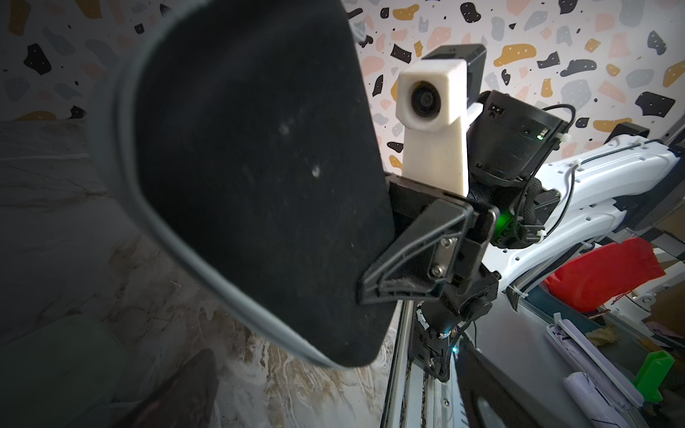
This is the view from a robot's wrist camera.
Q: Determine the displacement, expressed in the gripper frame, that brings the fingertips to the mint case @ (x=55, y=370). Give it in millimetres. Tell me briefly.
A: 218 mm left, 90 mm down and 55 mm forward, gripper frame.
